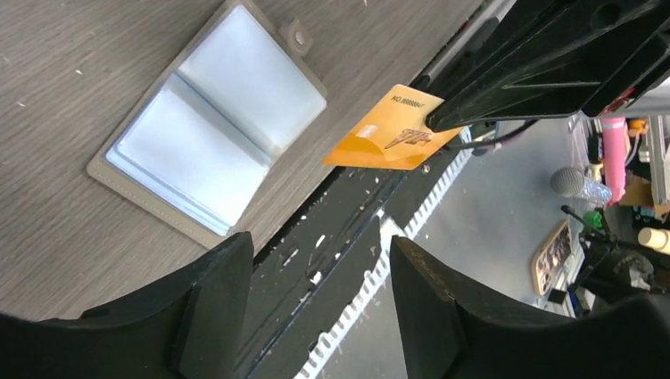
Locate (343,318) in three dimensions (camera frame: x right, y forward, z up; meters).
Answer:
(0.008, 0.372, -0.125)

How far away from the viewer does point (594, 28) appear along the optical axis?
149mm

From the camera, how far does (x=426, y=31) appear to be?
42.4cm

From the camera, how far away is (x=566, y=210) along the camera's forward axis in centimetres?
71.6

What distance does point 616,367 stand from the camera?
0.04m

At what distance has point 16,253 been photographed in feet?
0.68

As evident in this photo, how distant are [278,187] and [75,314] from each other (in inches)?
6.36

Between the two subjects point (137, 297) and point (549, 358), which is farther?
point (137, 297)

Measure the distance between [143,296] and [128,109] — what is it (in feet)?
0.64

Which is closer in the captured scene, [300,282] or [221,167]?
[221,167]

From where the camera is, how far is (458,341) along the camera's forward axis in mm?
72

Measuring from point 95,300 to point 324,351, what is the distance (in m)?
0.20

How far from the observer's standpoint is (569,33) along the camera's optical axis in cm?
15.4

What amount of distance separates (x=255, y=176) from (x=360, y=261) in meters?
0.15

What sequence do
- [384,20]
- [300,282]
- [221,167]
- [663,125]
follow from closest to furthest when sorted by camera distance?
1. [221,167]
2. [300,282]
3. [384,20]
4. [663,125]

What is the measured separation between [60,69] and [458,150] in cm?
40.4

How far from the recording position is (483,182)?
0.53 metres

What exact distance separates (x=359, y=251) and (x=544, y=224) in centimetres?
44.7

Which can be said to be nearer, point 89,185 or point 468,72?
point 468,72

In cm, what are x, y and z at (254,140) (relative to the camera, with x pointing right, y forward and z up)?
(-5.9, 28.4, 3.6)

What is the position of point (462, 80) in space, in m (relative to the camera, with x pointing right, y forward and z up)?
(0.060, 0.181, 0.051)

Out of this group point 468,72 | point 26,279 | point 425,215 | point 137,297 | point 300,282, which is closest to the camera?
point 137,297

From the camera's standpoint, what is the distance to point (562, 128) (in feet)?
2.27
